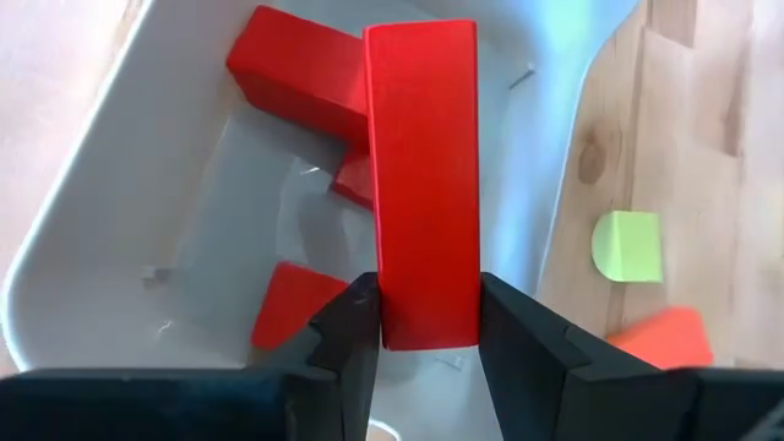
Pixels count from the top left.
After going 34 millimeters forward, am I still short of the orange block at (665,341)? yes
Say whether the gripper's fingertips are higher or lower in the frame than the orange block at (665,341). In the frame, the gripper's fingertips appear higher than the orange block at (665,341).
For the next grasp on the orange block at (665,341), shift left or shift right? right
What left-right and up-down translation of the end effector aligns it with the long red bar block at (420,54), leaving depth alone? Approximately 4 millimeters left and 61 millimeters up.
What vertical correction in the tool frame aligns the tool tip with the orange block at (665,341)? Should be 70 millimeters down.
